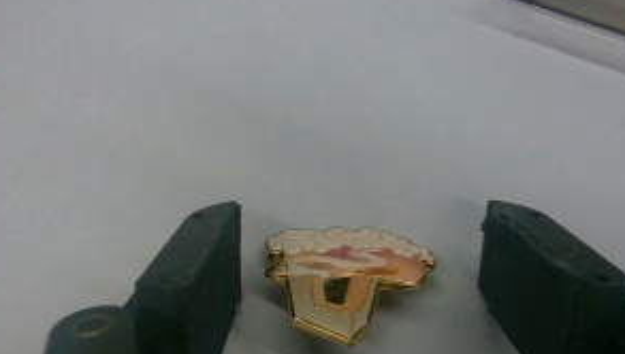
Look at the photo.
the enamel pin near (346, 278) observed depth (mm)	98
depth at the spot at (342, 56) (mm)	138
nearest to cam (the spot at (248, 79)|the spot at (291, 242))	spot at (291, 242)
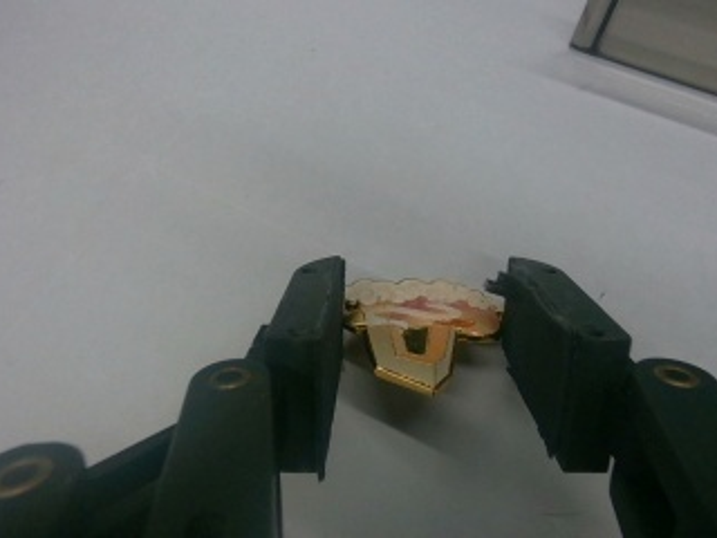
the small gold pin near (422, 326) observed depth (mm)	88
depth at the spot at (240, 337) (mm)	116
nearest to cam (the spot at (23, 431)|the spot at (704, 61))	spot at (23, 431)
